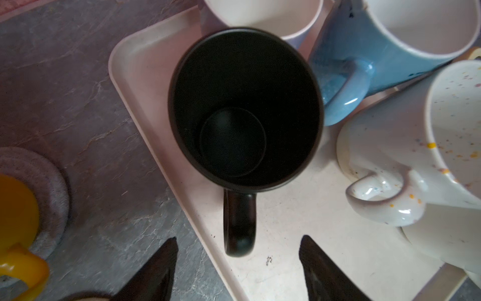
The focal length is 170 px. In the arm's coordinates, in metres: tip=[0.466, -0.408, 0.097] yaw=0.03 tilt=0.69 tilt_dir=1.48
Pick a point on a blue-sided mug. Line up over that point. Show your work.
Blue-sided mug: pixel (383, 41)
Spot straight below the gripper: (237, 246)
Offset right in the picture: about 0.082 m
Offset up in the picture: about 0.107 m
Picture right, in the arm's axes = (cos(yaw), sin(yaw)) = (cos(0.03), sin(0.03)) = (1.000, 0.030)
Picture up, in the arm's axes = (-sin(yaw), cos(yaw)) = (-0.030, 1.000)
Move = offset right * picture right + offset up * picture up = 0.082 * (1.000, 0.030) + 0.107 * (-0.030, 1.000) = (0.079, 0.109) m
Goal = tip + move = (0.466, -0.408) + (0.079, 0.109) = (0.545, -0.299) m
Distance to move = sqrt(0.079^2 + 0.109^2) = 0.135 m
Lined up before the move (within 0.02 m)? 0.135 >= 0.02, so no
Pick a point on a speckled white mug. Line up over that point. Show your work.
Speckled white mug: pixel (409, 143)
Spot straight below the gripper: (237, 246)
Offset right in the picture: about 0.107 m
Offset up in the picture: about 0.054 m
Picture right, in the arm's axes = (cos(yaw), sin(yaw)) = (cos(0.03), sin(0.03)) = (1.000, 0.030)
Picture up, in the arm's axes = (-sin(yaw), cos(yaw)) = (-0.030, 1.000)
Move = offset right * picture right + offset up * picture up = 0.107 * (1.000, 0.030) + 0.054 * (-0.030, 1.000) = (0.105, 0.057) m
Goal = tip + move = (0.466, -0.408) + (0.105, 0.057) = (0.571, -0.351) m
Distance to move = sqrt(0.105^2 + 0.057^2) = 0.119 m
Lined up before the move (within 0.02 m)? 0.119 >= 0.02, so no
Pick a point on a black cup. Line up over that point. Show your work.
Black cup: pixel (234, 154)
Spot straight below the gripper: (237, 246)
Offset right in the picture: about 0.004 m
Offset up in the picture: about 0.062 m
Picture right, in the arm's axes = (cos(yaw), sin(yaw)) = (cos(0.03), sin(0.03)) = (1.000, 0.030)
Picture up, in the arm's axes = (-sin(yaw), cos(yaw)) = (-0.030, 1.000)
Move = offset right * picture right + offset up * picture up = 0.004 * (1.000, 0.030) + 0.062 * (-0.030, 1.000) = (0.002, 0.062) m
Goal = tip + move = (0.466, -0.408) + (0.002, 0.062) = (0.468, -0.346) m
Distance to move = sqrt(0.002^2 + 0.062^2) = 0.062 m
Lined up before the move (within 0.02 m)? 0.062 >= 0.02, so no
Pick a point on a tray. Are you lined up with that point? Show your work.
Tray: pixel (308, 207)
Spot straight below the gripper: (237, 246)
Offset right in the picture: about 0.082 m
Offset up in the picture: about 0.012 m
Picture right, in the arm's axes = (cos(yaw), sin(yaw)) = (cos(0.03), sin(0.03)) = (1.000, 0.030)
Picture up, in the arm's axes = (-sin(yaw), cos(yaw)) = (-0.030, 1.000)
Move = offset right * picture right + offset up * picture up = 0.082 * (1.000, 0.030) + 0.012 * (-0.030, 1.000) = (0.082, 0.014) m
Goal = tip + move = (0.466, -0.408) + (0.082, 0.014) = (0.548, -0.394) m
Distance to move = sqrt(0.082^2 + 0.014^2) = 0.083 m
Lined up (within 0.02 m)? 0.083 >= 0.02, so no
